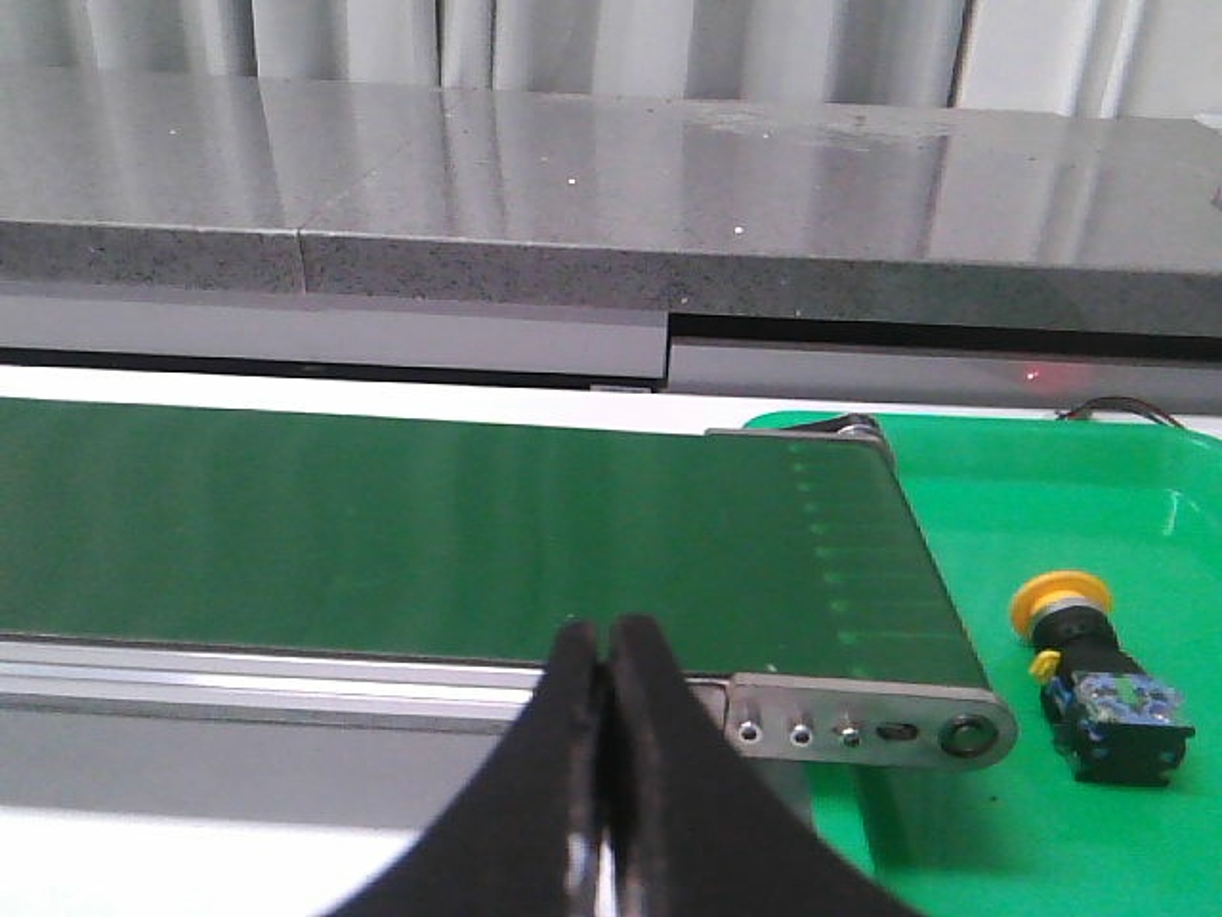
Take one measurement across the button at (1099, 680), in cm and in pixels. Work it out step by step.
True size ≈ 3.7 cm
Edge pixels: (1045, 717), (1133, 659)
Apparent size = √((1133 − 1045)² + (717 − 659)²) = 105 px
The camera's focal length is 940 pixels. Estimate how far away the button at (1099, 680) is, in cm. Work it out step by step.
Depth = focal length × true size ÷ apparent size = 940 × 3.7 ÷ 105 = 33.1 cm
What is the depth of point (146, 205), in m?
0.60
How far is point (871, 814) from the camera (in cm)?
31.3
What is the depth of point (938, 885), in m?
0.29
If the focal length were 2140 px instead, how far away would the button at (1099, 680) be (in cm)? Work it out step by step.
Depth = focal length × true size ÷ apparent size = 2140 × 3.7 ÷ 105 = 75.4 cm
